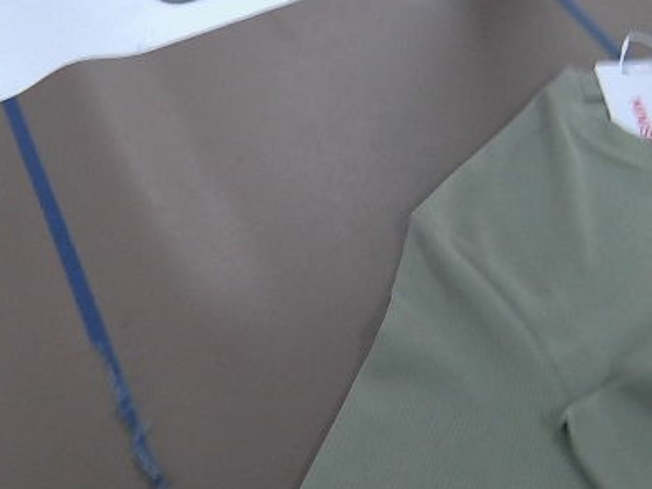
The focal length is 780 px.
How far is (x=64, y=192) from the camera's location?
0.467 m

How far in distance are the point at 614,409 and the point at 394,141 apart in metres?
0.205

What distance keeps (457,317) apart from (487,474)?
8.5 cm

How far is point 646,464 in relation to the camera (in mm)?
396

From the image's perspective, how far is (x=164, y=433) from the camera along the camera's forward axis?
0.392m

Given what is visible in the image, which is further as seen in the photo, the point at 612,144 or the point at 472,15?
the point at 472,15

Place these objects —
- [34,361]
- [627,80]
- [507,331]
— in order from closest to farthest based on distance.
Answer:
[34,361] < [507,331] < [627,80]

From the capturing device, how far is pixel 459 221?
0.472 meters

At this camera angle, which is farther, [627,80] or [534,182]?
[627,80]

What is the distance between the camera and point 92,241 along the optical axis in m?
0.450

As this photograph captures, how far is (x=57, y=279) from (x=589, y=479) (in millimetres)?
298

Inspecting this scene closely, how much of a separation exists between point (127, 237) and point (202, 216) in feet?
0.153

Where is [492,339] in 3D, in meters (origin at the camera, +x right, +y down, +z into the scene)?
(0.089, 0.051, 0.432)

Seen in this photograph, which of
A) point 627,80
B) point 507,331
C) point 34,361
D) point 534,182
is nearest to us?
point 34,361

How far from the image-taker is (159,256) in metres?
0.448

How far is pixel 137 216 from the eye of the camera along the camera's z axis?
0.462 m

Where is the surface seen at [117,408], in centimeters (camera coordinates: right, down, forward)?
(-10.8, 8.5, 39.7)

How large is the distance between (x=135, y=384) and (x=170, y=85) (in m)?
0.216

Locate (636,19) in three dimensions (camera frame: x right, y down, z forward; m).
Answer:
(0.226, -0.165, 0.585)

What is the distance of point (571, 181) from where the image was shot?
0.496 m

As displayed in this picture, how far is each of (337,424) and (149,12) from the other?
470 millimetres

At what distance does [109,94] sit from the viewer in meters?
0.511

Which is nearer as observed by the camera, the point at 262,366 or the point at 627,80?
the point at 262,366
